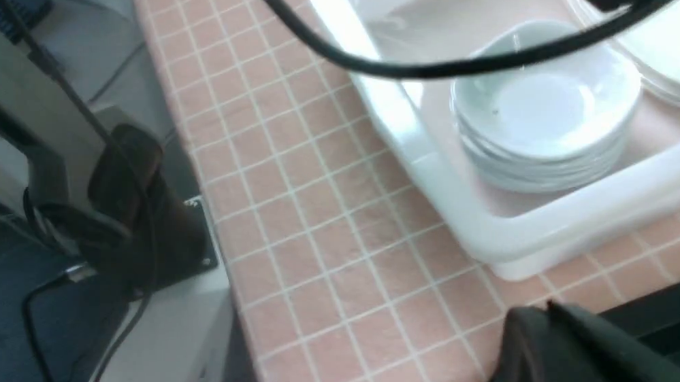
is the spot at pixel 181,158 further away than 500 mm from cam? yep
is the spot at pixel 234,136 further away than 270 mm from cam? yep
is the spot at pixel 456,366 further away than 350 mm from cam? yep
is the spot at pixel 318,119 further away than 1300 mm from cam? nope
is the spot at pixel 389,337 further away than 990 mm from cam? nope
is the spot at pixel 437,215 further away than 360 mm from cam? yep
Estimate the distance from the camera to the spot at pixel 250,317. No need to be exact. About 542 mm from the camera.
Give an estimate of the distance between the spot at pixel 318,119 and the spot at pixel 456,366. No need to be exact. Estimated: 287 mm.
